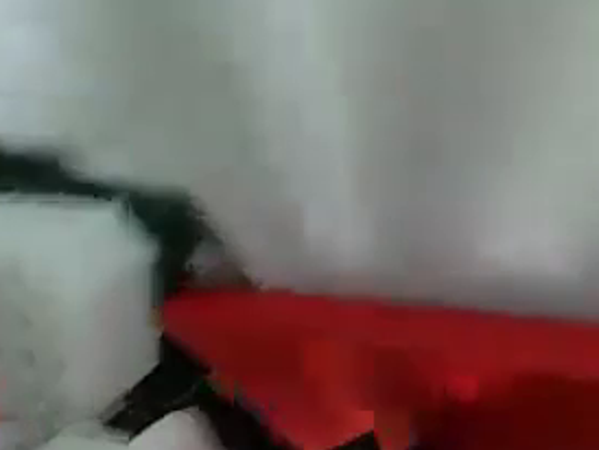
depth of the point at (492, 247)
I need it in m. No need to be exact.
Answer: 0.11 metres
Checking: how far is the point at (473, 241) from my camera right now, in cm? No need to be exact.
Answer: 11 centimetres
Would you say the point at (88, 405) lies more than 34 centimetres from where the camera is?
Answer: No
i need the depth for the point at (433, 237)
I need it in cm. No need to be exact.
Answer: 12 centimetres
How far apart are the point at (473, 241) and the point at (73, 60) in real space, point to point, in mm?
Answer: 66 millimetres
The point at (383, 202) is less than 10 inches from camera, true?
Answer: Yes
